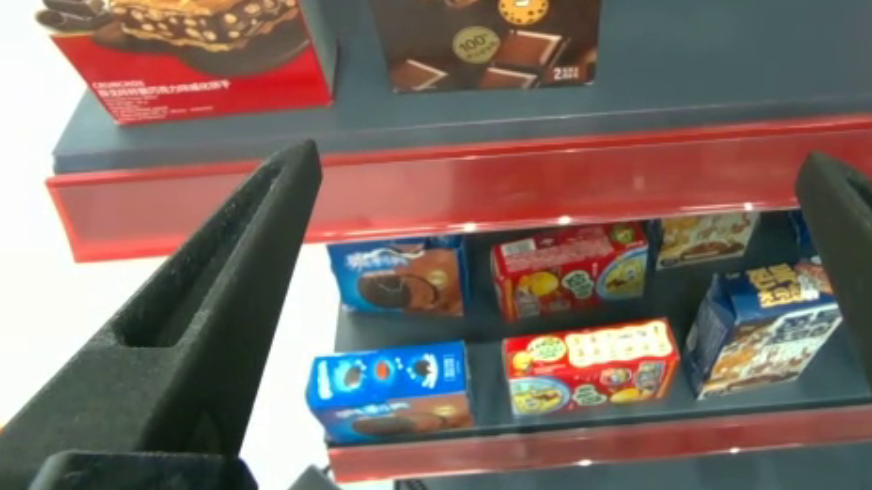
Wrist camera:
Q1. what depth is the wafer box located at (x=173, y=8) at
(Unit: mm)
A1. about 207 mm

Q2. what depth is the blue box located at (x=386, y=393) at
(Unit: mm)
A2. about 470 mm

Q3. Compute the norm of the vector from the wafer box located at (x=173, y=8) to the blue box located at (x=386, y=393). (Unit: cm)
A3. about 33.7 cm

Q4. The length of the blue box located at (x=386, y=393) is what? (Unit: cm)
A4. about 12.2 cm

